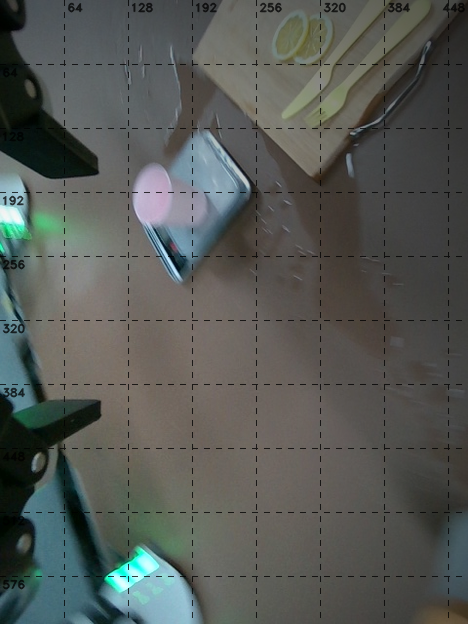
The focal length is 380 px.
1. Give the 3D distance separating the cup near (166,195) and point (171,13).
43.2 centimetres.
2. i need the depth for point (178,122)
65.5 centimetres.
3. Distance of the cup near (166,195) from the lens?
48.6 centimetres.
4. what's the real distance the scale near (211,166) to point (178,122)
16.8 centimetres.
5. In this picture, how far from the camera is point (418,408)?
40.5 centimetres.
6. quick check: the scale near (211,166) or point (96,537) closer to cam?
The scale near (211,166).
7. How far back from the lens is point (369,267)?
44.3 centimetres.
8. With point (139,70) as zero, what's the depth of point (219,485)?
-14.4 centimetres.
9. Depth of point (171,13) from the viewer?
67.2 centimetres.
